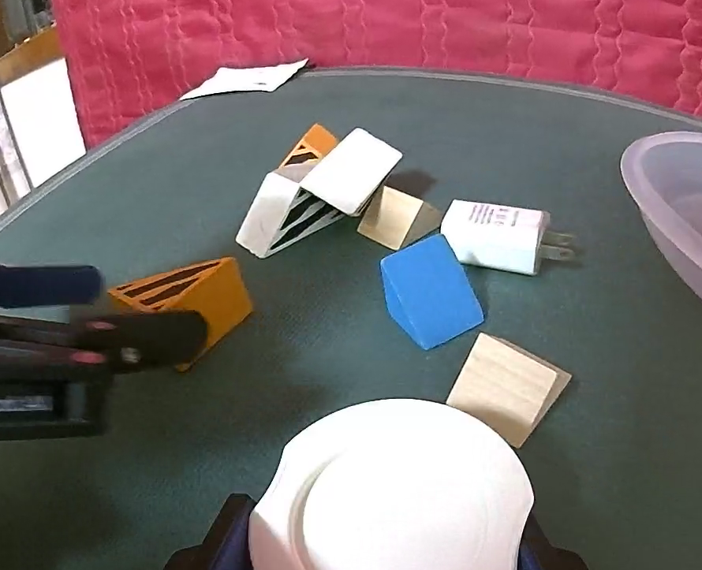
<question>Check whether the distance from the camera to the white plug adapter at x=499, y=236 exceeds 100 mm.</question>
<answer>yes</answer>
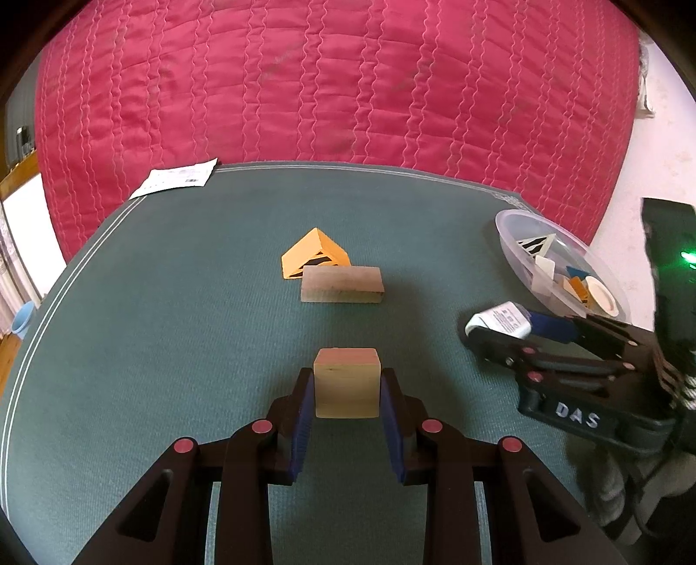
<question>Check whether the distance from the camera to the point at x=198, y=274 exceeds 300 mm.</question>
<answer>no</answer>
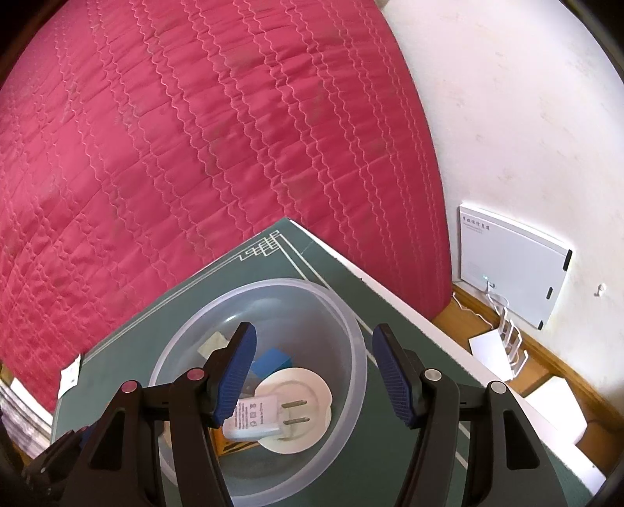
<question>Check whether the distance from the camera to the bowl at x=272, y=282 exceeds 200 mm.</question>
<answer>yes</answer>
